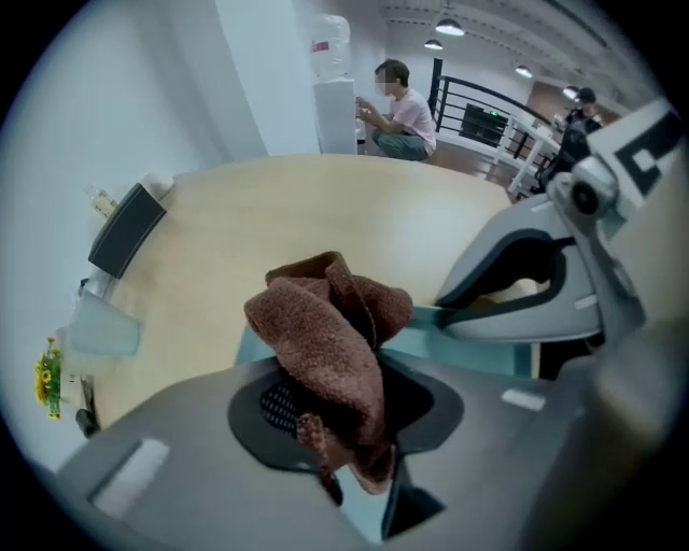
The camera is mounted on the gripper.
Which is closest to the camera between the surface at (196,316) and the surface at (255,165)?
The surface at (196,316)
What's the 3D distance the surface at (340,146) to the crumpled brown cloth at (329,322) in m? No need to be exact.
1.58 m
